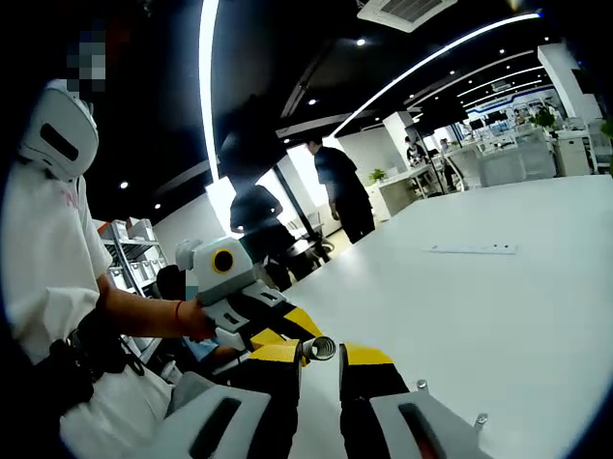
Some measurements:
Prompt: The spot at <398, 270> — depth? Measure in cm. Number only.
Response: 52.3

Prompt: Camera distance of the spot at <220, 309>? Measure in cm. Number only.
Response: 18.9

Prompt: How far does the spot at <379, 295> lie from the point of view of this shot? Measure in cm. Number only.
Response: 46.0

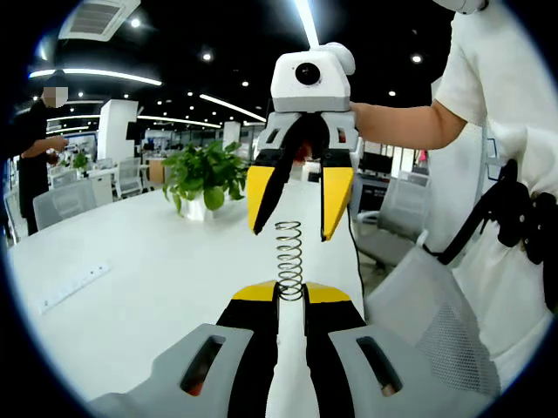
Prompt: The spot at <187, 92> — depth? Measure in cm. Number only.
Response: 406.0

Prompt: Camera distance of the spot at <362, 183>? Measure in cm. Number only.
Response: 251.3

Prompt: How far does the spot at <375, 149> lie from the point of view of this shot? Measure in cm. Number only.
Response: 541.4

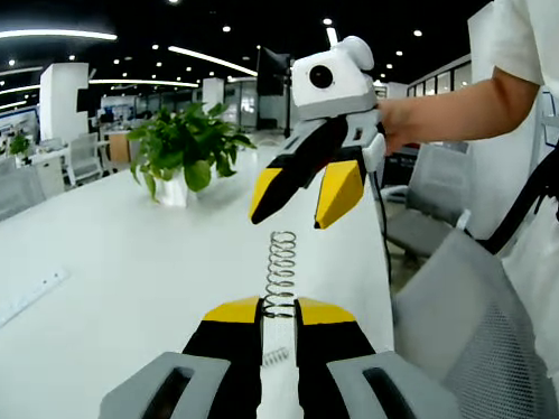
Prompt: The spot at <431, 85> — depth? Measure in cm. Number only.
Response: 397.2

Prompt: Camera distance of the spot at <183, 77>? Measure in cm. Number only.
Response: 521.5

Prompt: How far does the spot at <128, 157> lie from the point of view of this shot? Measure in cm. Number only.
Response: 372.9

